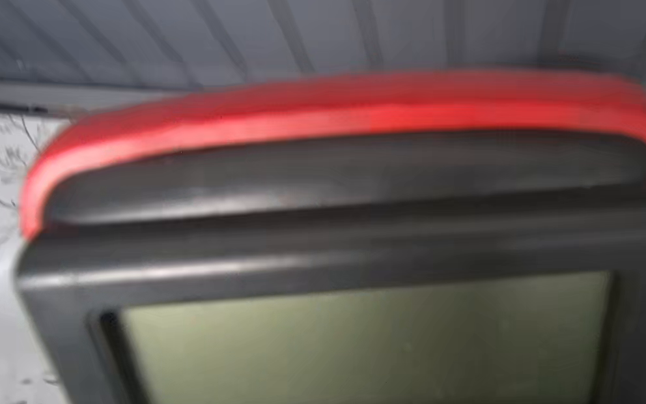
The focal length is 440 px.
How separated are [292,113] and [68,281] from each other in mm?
31

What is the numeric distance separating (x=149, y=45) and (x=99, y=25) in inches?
1.40

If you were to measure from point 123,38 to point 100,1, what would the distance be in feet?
0.106

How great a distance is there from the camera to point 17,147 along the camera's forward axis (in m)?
0.428

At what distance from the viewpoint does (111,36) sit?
0.395 meters

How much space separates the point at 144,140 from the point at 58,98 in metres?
0.456

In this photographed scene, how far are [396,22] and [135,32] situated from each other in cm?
20.9

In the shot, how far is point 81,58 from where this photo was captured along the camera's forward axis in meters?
0.434

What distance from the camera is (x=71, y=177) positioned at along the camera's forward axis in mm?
59

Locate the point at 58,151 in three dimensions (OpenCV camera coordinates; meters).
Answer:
(-0.031, -0.005, 0.060)

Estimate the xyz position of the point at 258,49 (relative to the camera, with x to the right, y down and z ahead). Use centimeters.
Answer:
(-4.3, -10.2, 35.2)

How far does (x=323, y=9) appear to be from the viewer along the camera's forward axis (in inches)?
11.77

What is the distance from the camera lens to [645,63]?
24.8cm

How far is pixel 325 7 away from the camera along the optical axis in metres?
0.297

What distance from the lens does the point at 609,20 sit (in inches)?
9.25

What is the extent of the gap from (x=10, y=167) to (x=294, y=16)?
27.8 cm

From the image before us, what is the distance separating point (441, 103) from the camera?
0.052m

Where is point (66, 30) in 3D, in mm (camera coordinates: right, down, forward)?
(-198, -123, 407)
